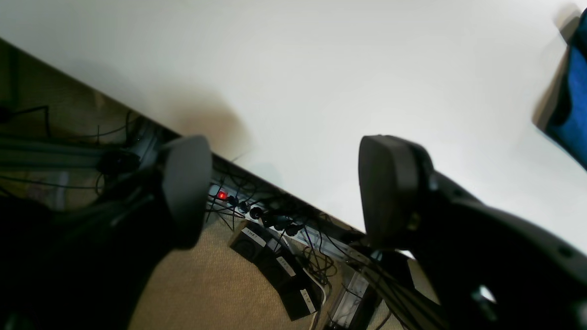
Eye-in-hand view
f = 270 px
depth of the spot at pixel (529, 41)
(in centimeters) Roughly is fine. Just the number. 20
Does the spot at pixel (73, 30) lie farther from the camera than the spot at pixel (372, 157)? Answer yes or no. Yes
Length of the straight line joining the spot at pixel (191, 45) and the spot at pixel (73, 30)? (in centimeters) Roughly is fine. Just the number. 7
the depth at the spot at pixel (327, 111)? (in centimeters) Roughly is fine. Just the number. 18
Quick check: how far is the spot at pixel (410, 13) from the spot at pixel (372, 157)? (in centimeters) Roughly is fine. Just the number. 15
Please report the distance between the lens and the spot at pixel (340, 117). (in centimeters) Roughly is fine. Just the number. 18
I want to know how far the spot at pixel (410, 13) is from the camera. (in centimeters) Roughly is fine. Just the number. 19
